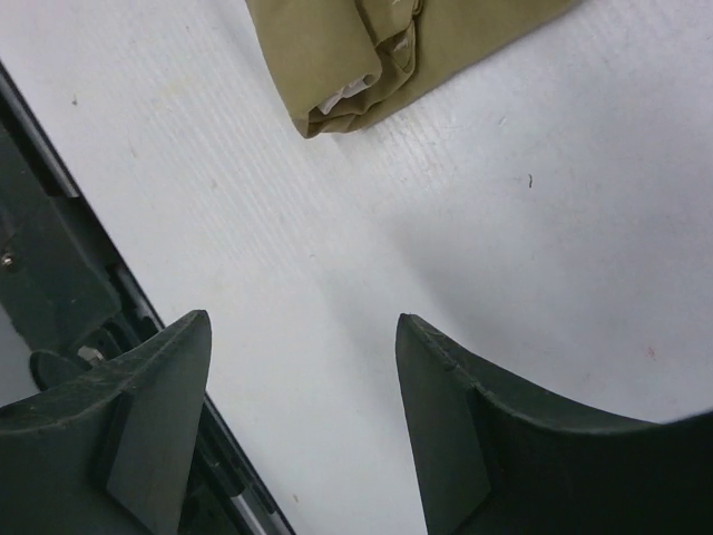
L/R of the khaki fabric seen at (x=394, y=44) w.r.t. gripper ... Right.
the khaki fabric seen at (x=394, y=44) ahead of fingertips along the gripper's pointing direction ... 92 mm.
